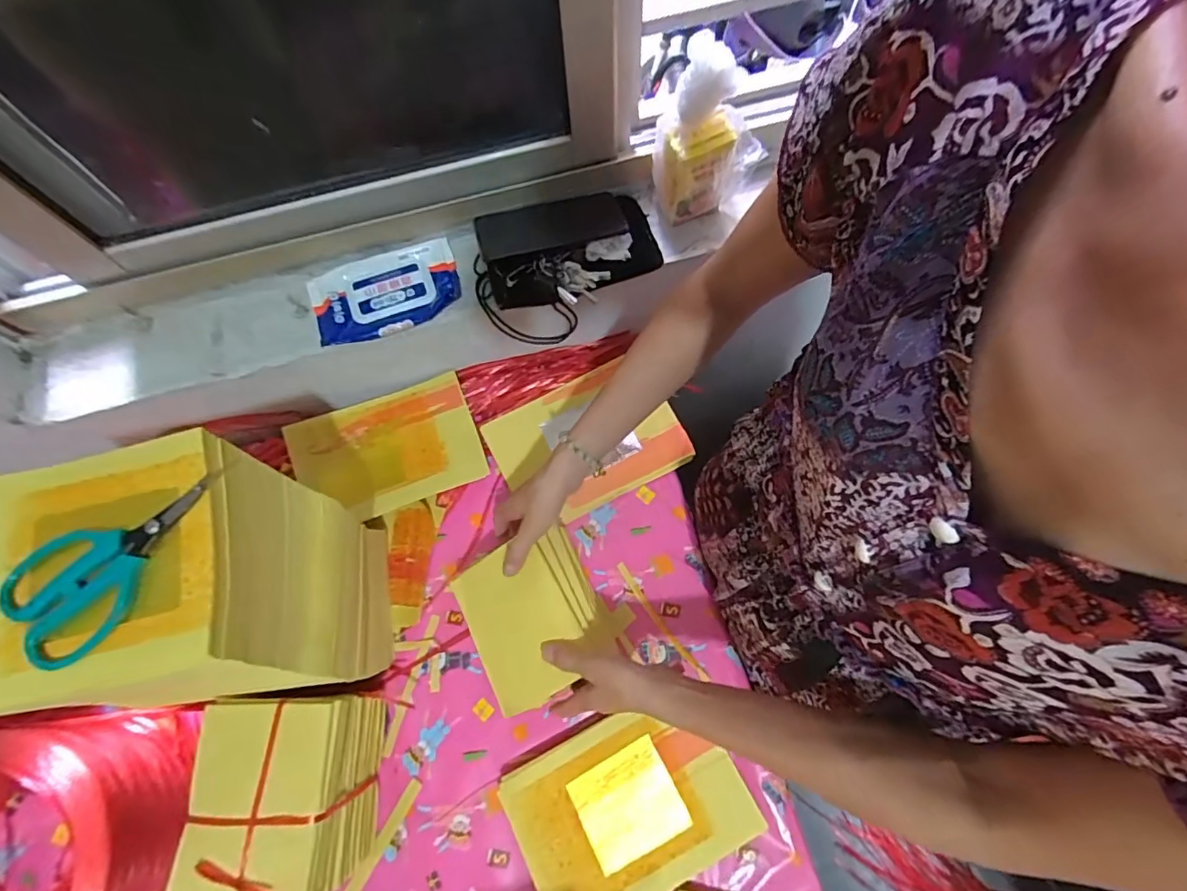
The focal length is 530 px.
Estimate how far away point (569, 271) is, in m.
0.585
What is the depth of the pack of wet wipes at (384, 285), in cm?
61.9
